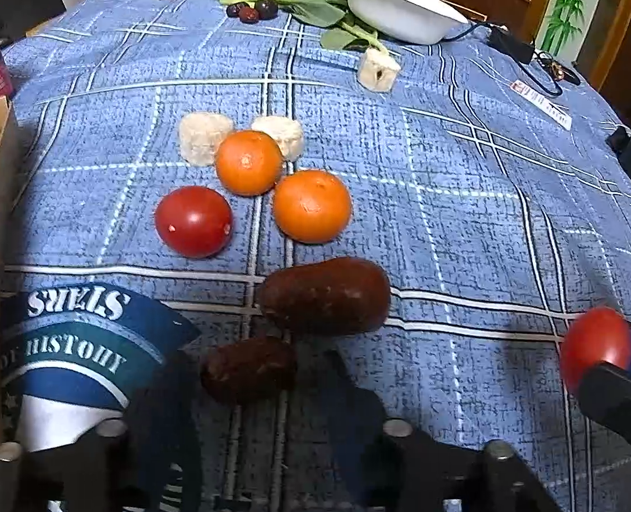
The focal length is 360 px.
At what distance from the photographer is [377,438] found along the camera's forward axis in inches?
2.95

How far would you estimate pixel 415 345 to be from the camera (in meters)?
0.140

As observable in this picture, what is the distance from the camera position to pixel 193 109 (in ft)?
0.667

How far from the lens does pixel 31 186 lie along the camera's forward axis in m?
0.154

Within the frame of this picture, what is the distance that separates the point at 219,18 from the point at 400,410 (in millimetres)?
396

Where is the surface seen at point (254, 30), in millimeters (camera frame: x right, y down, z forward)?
(-51, -225, 302)

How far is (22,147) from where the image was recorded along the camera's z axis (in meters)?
0.164

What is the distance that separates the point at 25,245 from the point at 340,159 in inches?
6.89

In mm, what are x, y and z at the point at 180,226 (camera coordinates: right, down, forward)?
(-51, -12, 130)

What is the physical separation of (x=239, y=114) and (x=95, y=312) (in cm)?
14.1

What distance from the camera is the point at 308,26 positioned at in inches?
12.77

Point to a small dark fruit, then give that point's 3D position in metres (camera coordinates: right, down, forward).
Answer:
(248, 369), at (-0.020, 0.036, 0.107)

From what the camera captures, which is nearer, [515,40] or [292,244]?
[292,244]

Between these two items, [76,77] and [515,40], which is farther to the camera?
[515,40]

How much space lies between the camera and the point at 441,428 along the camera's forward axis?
0.121 m

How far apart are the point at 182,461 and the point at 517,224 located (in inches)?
8.06

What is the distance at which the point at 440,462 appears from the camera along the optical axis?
0.067 meters

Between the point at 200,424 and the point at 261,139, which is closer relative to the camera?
the point at 200,424
